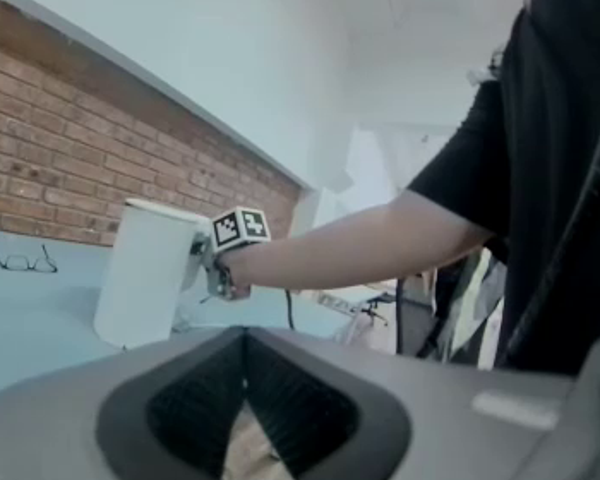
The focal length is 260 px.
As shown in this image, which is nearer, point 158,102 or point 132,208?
point 132,208

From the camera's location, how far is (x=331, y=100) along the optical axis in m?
2.004

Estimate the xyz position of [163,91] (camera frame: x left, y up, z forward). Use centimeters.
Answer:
(50.3, 56.9, 78.7)

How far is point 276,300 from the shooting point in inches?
39.18

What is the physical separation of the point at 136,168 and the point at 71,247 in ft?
1.295

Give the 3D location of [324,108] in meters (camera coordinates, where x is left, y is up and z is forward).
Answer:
(-0.234, 1.029, 1.928)

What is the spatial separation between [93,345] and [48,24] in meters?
0.937

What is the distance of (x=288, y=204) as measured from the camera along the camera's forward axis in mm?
2060

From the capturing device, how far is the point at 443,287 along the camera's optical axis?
31.67 inches

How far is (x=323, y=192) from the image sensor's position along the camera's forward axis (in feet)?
7.111

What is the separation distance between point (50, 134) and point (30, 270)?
0.463 m

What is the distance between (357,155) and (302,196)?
24.54 inches

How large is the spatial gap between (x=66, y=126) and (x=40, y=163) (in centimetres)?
15.4

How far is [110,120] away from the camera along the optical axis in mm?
687

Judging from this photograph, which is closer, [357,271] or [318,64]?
[357,271]

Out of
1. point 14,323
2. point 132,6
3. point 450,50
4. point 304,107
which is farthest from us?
point 450,50

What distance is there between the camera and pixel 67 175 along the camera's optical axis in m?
0.610

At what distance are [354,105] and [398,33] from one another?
0.895 m

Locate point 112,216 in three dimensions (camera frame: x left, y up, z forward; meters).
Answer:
(0.702, 0.070, 0.805)

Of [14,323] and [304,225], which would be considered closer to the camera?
[14,323]

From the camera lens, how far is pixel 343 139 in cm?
208.8

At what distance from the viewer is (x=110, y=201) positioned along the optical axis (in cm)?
78.1

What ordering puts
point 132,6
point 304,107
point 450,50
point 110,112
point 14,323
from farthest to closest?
point 450,50, point 304,107, point 110,112, point 132,6, point 14,323
